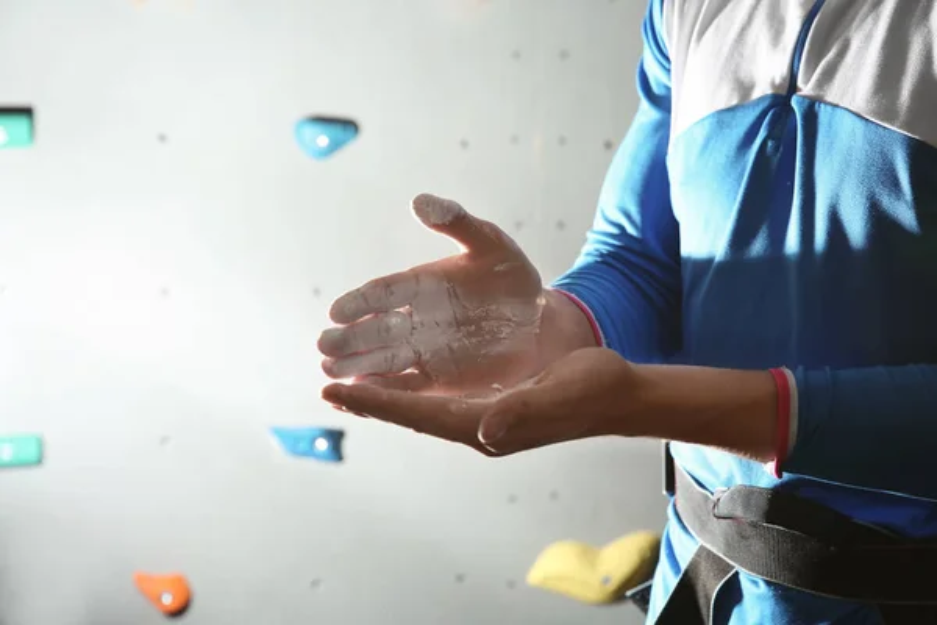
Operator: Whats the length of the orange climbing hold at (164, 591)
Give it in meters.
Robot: About 0.092 meters
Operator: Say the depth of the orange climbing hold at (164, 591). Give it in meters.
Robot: About 1.919 meters
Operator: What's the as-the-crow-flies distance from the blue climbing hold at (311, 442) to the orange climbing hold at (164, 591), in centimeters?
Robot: About 32.4 centimeters
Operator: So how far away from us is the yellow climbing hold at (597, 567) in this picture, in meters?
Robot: About 1.903 meters
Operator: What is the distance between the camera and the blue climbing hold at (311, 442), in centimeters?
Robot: About 189.6 centimeters
